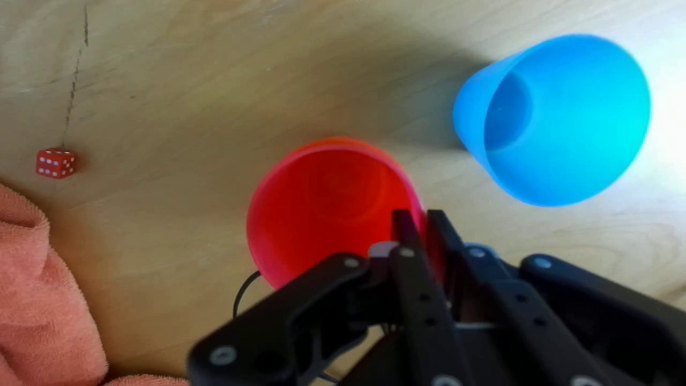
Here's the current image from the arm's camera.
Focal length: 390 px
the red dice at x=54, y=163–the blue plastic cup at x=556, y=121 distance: 12.2 inches
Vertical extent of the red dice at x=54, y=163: 0.6 inches
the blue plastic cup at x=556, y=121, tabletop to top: 3.2 inches
